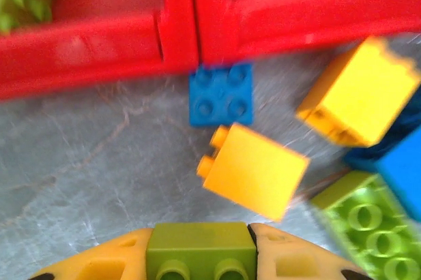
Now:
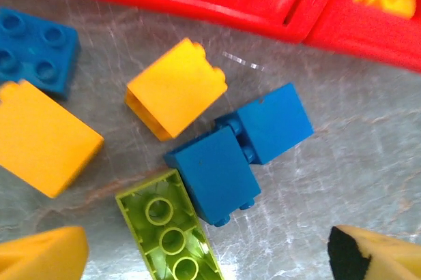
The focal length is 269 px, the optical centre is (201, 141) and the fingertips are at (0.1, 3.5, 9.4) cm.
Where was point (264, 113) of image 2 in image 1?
out of view
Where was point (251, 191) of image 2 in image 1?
out of view
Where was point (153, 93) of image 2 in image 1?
[344, 105]
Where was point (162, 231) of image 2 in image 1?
[368, 235]
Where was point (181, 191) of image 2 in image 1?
[385, 194]
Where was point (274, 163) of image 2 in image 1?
out of view
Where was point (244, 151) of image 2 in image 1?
out of view
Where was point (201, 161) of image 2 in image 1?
[407, 164]
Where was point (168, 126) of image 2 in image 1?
[364, 135]
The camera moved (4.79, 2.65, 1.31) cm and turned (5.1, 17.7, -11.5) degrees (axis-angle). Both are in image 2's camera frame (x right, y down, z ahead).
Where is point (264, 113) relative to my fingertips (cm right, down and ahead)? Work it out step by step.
Same point in image 1: out of view, so can't triangulate
Depth by eye ≈ 14.0 cm
Right of the camera = (x - centre x) × depth / focal length = (264 - 201) × 14.0 / 269 = 3.3 cm
Down from the camera = (y - centre y) × depth / focal length = (113 - 141) × 14.0 / 269 = -1.5 cm
From the fingertips = (right, down, depth) - fingertips = (3.3, -1.5, 14.0) - (0.1, 3.5, 9.4) = (3.2, -5.0, 4.6) cm
Between the fingers? no
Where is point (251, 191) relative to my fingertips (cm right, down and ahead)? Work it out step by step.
Same point in image 1: out of view, so can't triangulate
Depth by eye ≈ 13.5 cm
Right of the camera = (x - centre x) × depth / focal length = (251 - 201) × 13.5 / 269 = 2.5 cm
Down from the camera = (y - centre y) × depth / focal length = (191 - 141) × 13.5 / 269 = 2.5 cm
From the fingertips = (right, down, depth) - fingertips = (2.5, 2.5, 13.5) - (0.1, 3.5, 9.4) = (2.4, -1.0, 4.1) cm
Between the fingers? no
